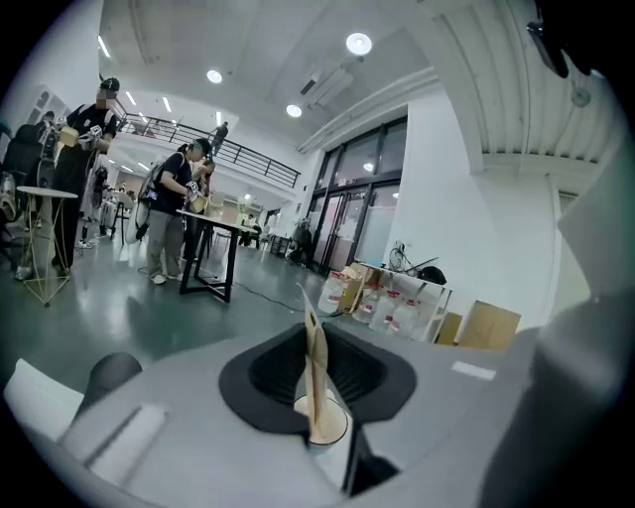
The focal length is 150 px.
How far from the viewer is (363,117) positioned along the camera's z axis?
3.45 metres

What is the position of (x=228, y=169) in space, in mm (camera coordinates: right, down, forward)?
(-3095, -2974, 4610)

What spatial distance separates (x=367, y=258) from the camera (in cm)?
307.4

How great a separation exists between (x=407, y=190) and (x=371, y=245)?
1294 millimetres

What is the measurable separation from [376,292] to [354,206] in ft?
8.24

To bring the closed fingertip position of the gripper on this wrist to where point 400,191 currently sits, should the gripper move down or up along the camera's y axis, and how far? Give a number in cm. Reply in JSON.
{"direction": "up", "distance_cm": 109.6}

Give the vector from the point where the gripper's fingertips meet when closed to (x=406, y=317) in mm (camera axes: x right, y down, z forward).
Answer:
(963, 645, 1250)

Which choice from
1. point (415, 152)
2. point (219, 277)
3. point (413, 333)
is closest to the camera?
point (413, 333)

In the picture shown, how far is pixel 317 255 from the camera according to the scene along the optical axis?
443.7 cm

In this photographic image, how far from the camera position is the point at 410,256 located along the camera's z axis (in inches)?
80.08

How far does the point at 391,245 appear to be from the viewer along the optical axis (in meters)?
2.33

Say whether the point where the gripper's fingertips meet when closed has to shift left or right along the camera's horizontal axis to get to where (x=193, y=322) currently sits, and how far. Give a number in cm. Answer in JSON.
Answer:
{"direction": "left", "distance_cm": 88.4}

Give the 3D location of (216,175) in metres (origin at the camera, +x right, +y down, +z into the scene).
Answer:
(-3.670, -2.870, 4.719)

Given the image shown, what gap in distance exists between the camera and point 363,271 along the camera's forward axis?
2111 mm

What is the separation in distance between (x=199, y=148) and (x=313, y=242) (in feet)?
12.46

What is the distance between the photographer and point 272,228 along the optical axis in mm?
6099

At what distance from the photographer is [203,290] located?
1326 mm

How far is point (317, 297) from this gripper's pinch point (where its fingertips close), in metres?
2.31

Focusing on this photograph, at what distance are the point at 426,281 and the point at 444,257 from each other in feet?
2.37

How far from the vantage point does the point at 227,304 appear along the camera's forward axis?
4.279 feet

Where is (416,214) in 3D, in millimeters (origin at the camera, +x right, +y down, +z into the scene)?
(1600, -569, 2053)

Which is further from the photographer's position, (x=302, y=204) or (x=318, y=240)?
(x=302, y=204)

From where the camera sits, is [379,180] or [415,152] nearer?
[415,152]

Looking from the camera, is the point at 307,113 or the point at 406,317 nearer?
the point at 406,317

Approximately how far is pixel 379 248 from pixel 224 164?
5.67 metres

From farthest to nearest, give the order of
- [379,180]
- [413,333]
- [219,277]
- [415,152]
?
[379,180], [415,152], [219,277], [413,333]

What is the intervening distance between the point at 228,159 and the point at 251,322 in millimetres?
5959
